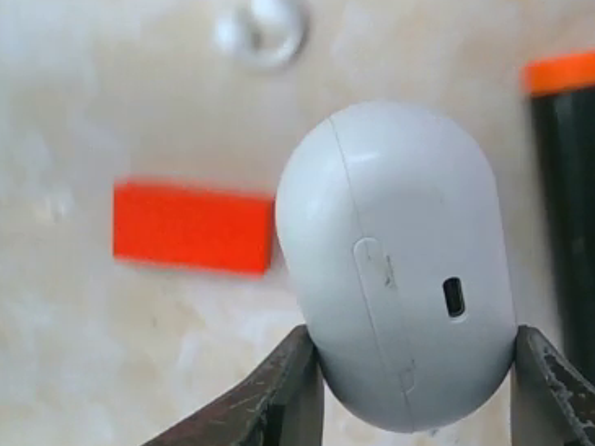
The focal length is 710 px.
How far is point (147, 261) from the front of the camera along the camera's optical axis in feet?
0.805

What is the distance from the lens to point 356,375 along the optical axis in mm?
130

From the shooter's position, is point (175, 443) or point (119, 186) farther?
point (119, 186)

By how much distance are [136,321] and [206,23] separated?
10.7cm

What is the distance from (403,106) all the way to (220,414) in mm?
58

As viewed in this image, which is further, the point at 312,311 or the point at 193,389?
the point at 193,389

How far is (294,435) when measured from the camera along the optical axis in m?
0.111

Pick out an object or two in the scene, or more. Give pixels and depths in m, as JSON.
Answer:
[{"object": "white pebble-like charging case", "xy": [401, 267], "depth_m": 0.120}]

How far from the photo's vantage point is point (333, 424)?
26.2 centimetres

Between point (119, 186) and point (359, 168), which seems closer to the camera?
point (359, 168)

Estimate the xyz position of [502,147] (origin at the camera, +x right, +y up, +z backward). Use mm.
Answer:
(69, 26, -231)

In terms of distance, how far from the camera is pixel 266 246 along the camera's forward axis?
0.787 feet

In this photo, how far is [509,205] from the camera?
9.23 inches

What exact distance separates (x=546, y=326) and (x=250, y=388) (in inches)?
6.27

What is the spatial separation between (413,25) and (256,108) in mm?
58

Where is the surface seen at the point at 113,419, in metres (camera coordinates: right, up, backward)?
(-0.066, -0.073, -0.276)

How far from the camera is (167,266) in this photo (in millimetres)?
245

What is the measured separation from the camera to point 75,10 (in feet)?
0.811
